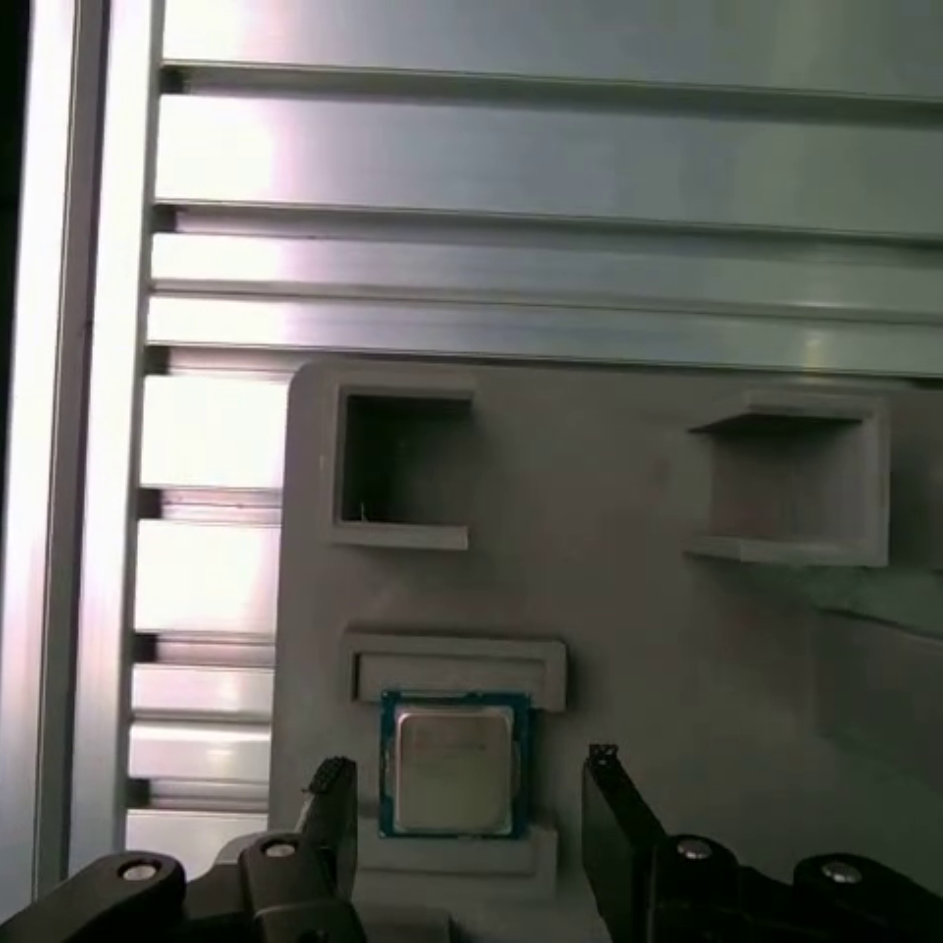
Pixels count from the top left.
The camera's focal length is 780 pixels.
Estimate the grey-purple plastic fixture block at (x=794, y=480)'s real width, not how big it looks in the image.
47 mm
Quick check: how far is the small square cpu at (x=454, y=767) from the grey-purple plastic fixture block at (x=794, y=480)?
114 mm
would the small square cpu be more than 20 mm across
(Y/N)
Y
